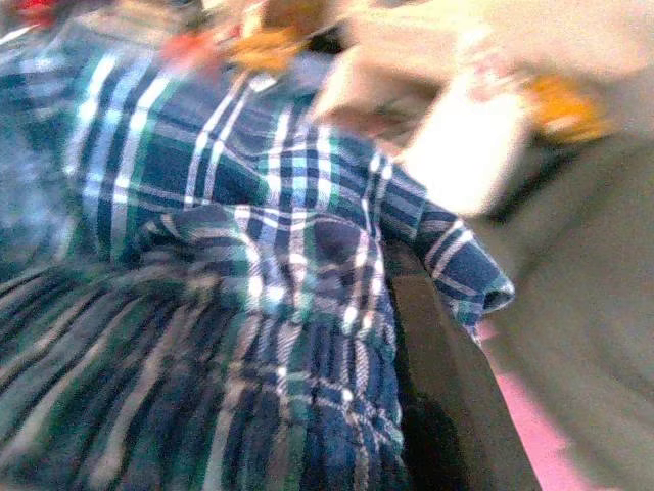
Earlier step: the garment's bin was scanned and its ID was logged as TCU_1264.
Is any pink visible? Yes, at the lower right.
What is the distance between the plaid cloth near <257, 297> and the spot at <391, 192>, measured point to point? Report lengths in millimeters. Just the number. 49
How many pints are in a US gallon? 8 pints
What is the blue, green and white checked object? It is a plaid garment with a gathered section.
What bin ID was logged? TCU_1264
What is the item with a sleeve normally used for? It is normally worn as clothing.
